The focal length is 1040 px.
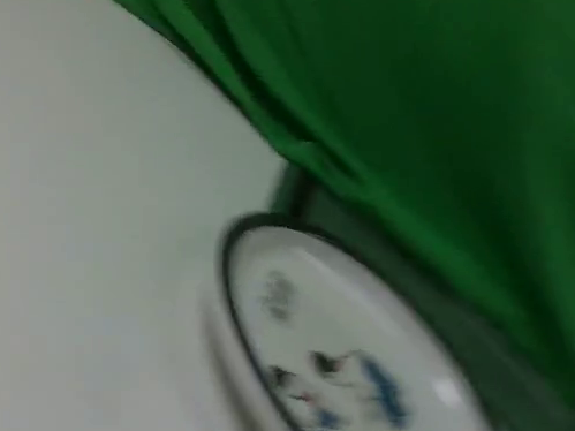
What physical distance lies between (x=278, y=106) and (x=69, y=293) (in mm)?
279

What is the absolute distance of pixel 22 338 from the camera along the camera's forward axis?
1.098 ft

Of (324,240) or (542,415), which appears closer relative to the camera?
(324,240)

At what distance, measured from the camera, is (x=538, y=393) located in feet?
2.067

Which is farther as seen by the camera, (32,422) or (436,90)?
(436,90)

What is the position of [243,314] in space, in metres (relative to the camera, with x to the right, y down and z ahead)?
(-0.018, 0.041, 0.429)

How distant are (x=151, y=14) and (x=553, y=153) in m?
0.253

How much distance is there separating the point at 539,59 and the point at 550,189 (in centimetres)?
8.3

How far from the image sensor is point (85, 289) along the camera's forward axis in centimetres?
37.9

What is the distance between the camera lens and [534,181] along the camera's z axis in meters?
0.643

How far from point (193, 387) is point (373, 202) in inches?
10.60

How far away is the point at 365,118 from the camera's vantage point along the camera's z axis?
637 millimetres

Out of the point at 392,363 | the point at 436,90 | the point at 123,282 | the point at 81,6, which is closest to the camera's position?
the point at 123,282

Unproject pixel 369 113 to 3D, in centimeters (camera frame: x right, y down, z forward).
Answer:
(5.0, -6.2, 63.5)

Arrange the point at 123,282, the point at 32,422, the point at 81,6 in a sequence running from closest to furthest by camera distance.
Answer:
the point at 32,422
the point at 123,282
the point at 81,6

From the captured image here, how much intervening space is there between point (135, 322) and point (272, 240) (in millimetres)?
105

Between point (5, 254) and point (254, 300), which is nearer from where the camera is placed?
point (5, 254)

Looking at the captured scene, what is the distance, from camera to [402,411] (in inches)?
18.49

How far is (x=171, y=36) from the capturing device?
24.44 inches

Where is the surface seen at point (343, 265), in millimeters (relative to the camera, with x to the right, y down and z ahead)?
(28, 24, 508)

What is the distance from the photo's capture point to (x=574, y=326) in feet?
2.202

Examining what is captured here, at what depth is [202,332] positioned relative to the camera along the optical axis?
1.335 ft

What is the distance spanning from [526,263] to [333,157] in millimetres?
146
